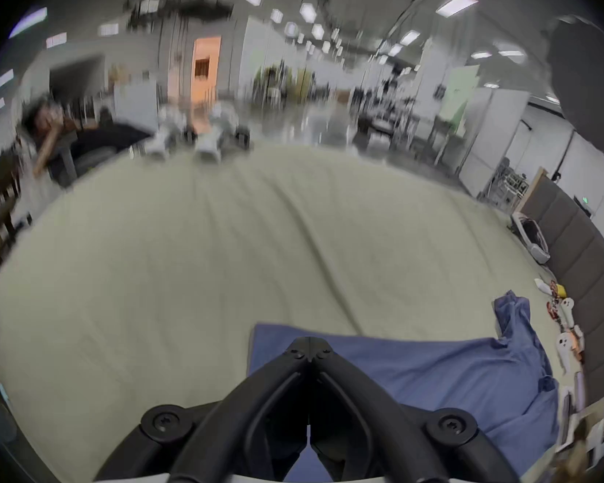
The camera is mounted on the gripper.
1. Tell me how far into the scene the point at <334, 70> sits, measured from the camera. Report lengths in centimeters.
477.0
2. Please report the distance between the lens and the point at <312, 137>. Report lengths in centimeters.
287.7
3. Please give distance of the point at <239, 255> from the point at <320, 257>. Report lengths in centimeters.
11.9
